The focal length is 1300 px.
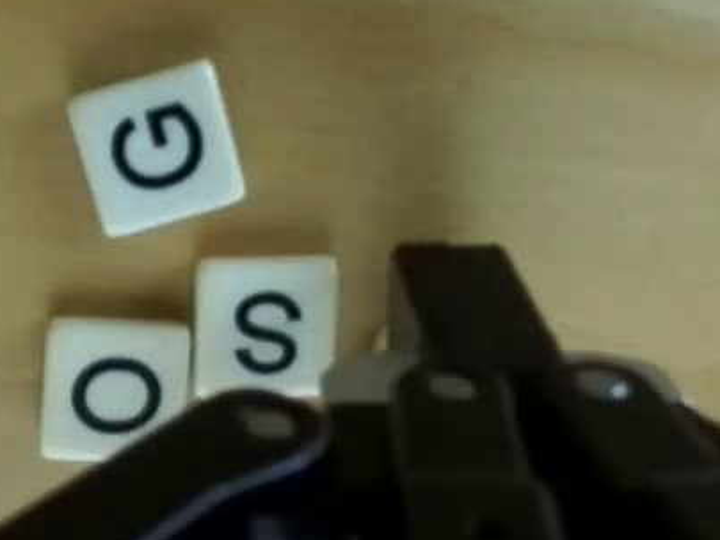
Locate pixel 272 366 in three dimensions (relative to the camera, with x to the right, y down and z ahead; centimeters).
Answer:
(-1.2, 1.3, 17.2)

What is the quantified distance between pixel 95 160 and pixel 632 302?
0.078 metres

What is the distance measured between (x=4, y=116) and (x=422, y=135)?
5.4 centimetres

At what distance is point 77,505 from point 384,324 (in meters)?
0.077

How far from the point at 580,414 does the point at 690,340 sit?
7.0 centimetres

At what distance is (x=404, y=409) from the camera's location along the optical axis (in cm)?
12.7

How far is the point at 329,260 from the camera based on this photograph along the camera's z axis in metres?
0.170

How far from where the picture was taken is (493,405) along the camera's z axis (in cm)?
12.8

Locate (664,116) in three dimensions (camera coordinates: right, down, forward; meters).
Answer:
(0.041, -0.021, 0.180)

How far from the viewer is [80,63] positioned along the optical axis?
158 millimetres

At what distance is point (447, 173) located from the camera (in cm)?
17.5

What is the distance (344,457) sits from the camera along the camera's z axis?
127 millimetres

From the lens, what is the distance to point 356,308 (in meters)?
0.178

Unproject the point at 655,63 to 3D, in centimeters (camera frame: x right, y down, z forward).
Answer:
(3.9, -2.8, 17.7)

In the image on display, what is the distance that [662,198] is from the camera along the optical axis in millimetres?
184

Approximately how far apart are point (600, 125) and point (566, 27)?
0.014 meters

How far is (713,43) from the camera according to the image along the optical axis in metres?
0.178

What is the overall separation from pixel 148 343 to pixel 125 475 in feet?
0.181
